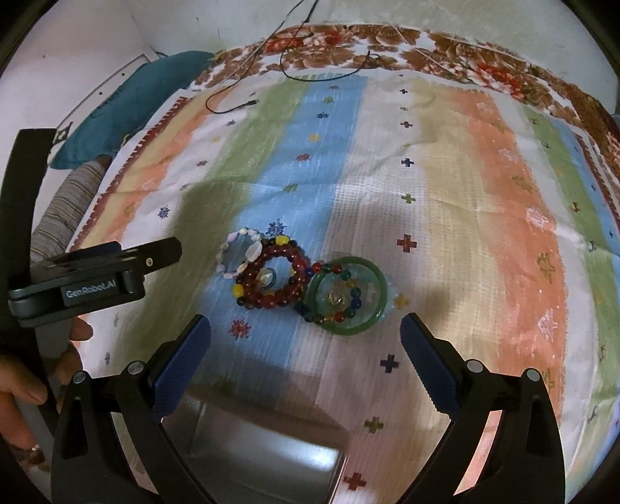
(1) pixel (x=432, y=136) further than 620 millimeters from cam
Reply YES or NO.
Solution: NO
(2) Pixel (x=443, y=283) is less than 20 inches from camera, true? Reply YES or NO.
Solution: YES
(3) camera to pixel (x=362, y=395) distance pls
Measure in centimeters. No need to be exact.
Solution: approx. 17 centimeters
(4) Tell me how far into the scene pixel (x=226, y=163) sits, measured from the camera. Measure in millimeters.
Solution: approx. 345 millimeters
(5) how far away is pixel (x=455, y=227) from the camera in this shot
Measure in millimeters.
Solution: approx. 220 millimeters
